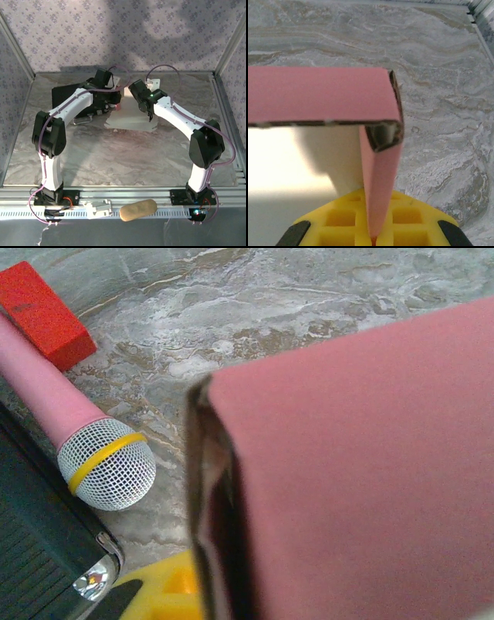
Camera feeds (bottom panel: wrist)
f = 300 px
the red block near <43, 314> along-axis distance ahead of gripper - 13.3 cm
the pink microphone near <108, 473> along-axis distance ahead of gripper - 7.1 cm
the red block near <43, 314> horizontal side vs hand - Left
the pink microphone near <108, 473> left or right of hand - Left
